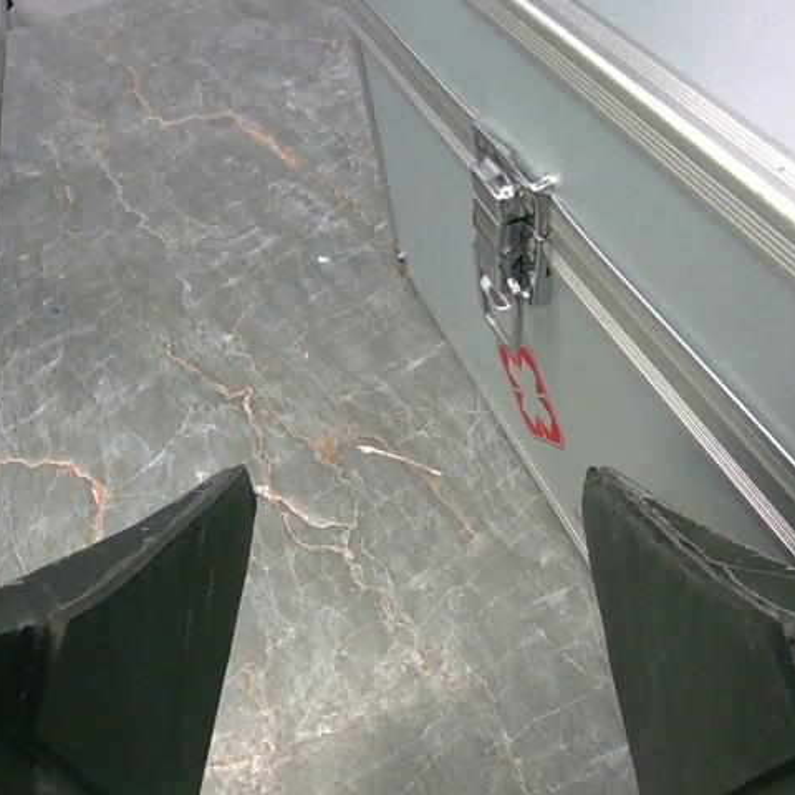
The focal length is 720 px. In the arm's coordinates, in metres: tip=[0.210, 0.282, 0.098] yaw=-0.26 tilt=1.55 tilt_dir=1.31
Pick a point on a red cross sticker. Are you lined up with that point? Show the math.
Red cross sticker: pixel (522, 371)
Going straight down, the gripper lands at: (446, 636)
Offset right in the image ≈ 0.028 m
Offset up in the image ≈ 0.060 m
Image right, in the arm's axes = (cos(yaw), sin(yaw)) = (cos(-0.26), sin(-0.26)) = (0.966, -0.257)
Image up, in the arm's axes = (-sin(yaw), cos(yaw)) = (0.257, 0.966)
Move = offset right * image right + offset up * image up = 0.028 * (0.966, -0.257) + 0.060 * (0.257, 0.966) = (0.042, 0.051) m
Goal = tip + move = (0.210, 0.282) + (0.042, 0.051) = (0.252, 0.333) m
Distance to move = sqrt(0.042^2 + 0.051^2) = 0.066 m
Lined up (within 0.02 m)? 0.066 >= 0.02, so no
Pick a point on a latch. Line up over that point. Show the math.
Latch: pixel (512, 186)
Going straight down, the gripper lands at: (446, 636)
Offset right in the image ≈ 0.025 m
Offset up in the image ≈ 0.054 m
Image right, in the arm's axes = (cos(yaw), sin(yaw)) = (cos(-0.26), sin(-0.26)) = (0.966, -0.257)
Image up, in the arm's axes = (-sin(yaw), cos(yaw)) = (0.257, 0.966)
Move = offset right * image right + offset up * image up = 0.025 * (0.966, -0.257) + 0.054 * (0.257, 0.966) = (0.038, 0.046) m
Goal = tip + move = (0.210, 0.282) + (0.038, 0.046) = (0.248, 0.328) m
Distance to move = sqrt(0.038^2 + 0.046^2) = 0.060 m
Lined up before the move (within 0.02 m)? 0.060 >= 0.02, so no
